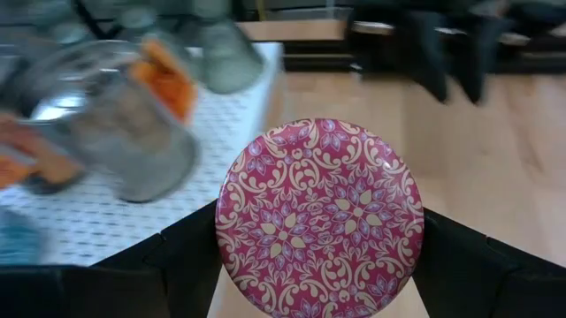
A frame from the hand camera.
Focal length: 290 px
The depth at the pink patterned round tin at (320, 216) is 8 cm.
